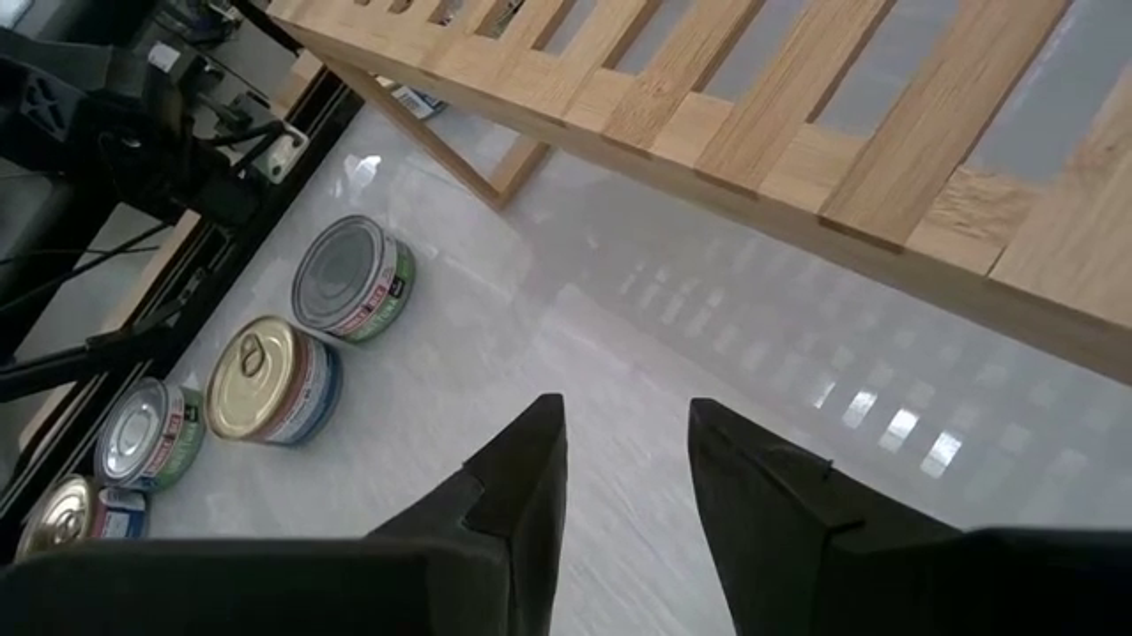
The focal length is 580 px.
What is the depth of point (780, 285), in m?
0.274
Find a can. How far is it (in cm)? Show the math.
Location: (356, 276)
Edges: (328, 333), (380, 229)
Size in the image = sqrt((380 - 328)^2 + (333 - 229)^2) = 116 px
Real size: about 7.8 cm
Distance = focal length * real size / size in the image = 580 * 7.8 / 116 = 39.0 cm
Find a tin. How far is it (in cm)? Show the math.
Location: (151, 439)
Edges: (137, 488), (167, 384)
Size in the image = sqrt((167 - 137)^2 + (488 - 384)^2) = 108 px
Real size: about 7.9 cm
Distance = focal length * real size / size in the image = 580 * 7.9 / 108 = 42.4 cm
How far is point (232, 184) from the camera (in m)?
0.495
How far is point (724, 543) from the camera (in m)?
0.088
